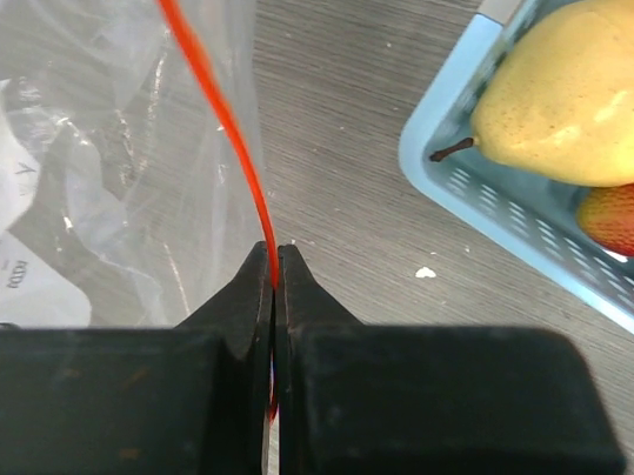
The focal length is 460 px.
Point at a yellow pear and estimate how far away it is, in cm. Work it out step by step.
Pixel: (568, 111)
Edge pixels: (547, 15), (547, 176)
Span in pixels = 176 − 15 = 161 px
Physical span ≈ 6.3 cm
Distance = focal length × physical span / span in pixels = 460 × 6.3 / 161 = 18.0 cm
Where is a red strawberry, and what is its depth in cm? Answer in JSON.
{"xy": [621, 216], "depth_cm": 18.7}
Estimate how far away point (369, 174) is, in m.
0.272
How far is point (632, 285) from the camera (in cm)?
20.3
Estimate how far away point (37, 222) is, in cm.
37.9
